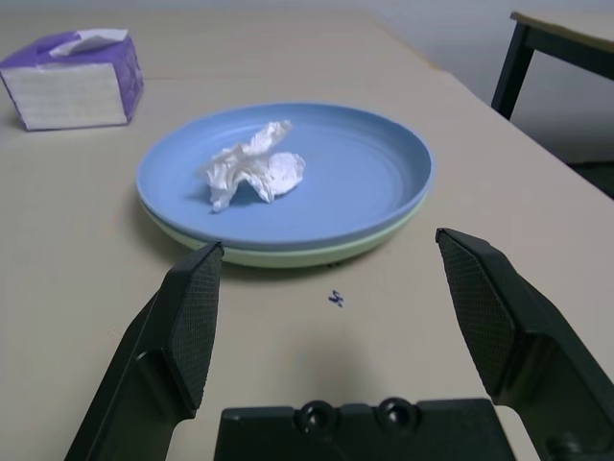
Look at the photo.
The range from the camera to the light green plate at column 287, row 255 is 8 inches.
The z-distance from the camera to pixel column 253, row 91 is 20 inches.
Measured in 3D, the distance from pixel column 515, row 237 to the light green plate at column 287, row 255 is 7 inches.
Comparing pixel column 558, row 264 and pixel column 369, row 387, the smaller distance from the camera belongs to pixel column 369, row 387.
